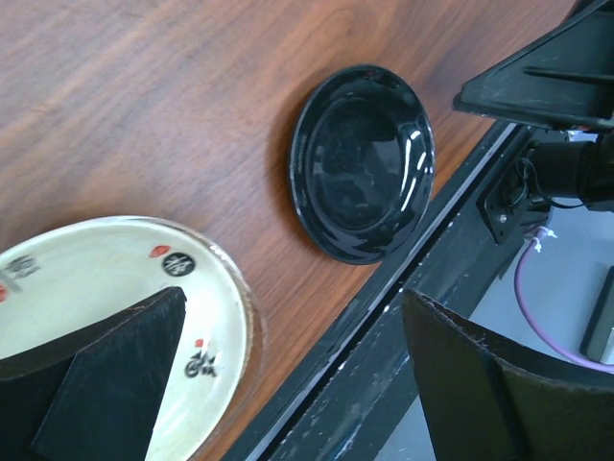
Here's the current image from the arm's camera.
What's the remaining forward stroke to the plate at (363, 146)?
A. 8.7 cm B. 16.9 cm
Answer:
B
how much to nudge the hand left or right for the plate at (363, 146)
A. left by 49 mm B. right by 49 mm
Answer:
B
